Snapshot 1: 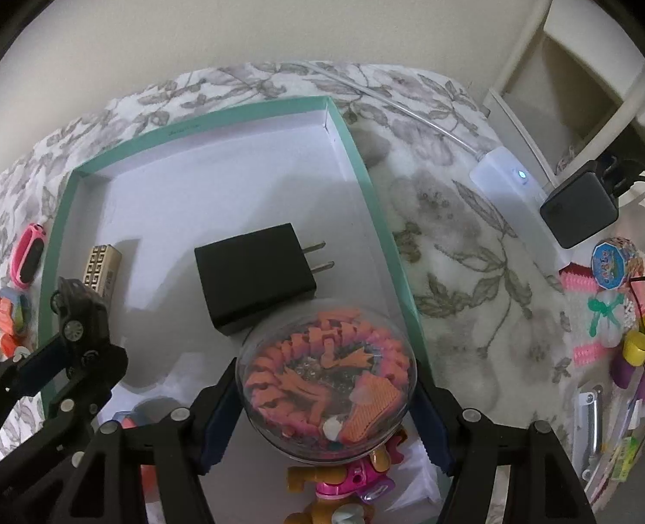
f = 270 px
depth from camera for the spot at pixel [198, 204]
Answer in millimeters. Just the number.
166
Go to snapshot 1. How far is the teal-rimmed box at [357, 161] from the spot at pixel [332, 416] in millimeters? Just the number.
141
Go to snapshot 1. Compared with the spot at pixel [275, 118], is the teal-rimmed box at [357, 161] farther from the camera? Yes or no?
no
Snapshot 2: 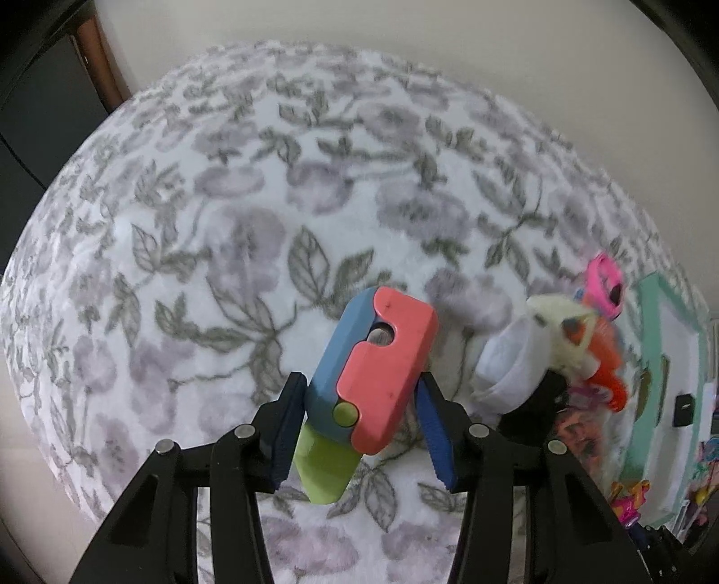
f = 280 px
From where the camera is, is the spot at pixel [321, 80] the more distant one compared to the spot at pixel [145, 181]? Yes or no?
yes
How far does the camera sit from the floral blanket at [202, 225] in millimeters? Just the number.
182
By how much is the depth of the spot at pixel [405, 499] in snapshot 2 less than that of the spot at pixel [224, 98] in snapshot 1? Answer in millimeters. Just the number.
84
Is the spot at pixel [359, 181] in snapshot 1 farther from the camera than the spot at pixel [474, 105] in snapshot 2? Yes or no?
no
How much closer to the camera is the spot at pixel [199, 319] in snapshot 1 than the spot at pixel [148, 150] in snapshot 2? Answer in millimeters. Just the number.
76
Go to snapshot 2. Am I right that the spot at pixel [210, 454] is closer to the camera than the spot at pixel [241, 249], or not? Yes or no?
yes
